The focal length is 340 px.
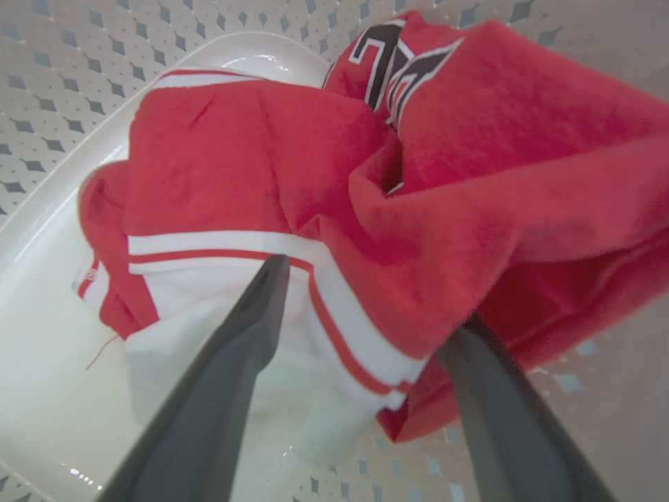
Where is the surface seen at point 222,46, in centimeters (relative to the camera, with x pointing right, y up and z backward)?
(-5.5, 10.1, -16.8)

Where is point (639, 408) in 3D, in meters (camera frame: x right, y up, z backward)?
(0.072, -0.038, -0.072)

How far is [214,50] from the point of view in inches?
6.63

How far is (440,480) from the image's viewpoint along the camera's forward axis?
0.106m

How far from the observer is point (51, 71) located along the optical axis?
132 mm

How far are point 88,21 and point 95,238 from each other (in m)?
0.084

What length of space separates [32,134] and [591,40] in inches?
8.22

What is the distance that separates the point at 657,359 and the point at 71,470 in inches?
9.32

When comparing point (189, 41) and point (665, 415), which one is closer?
point (665, 415)

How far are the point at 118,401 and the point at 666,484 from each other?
20.7 cm

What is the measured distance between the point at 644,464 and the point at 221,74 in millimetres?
189

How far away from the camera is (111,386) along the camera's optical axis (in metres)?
0.172

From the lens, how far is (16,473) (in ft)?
0.508

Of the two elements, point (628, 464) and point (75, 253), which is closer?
point (628, 464)

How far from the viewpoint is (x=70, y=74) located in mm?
138

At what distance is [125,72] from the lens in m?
0.153

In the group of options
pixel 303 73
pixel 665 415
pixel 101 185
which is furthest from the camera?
pixel 303 73

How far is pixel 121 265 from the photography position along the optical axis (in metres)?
0.144

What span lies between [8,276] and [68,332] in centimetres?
3.7

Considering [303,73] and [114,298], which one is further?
[303,73]

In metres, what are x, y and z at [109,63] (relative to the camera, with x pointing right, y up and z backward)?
(-0.095, 0.079, -0.145)

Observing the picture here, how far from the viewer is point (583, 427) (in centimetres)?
8.0

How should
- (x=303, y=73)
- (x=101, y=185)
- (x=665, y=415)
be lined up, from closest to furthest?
1. (x=665, y=415)
2. (x=101, y=185)
3. (x=303, y=73)
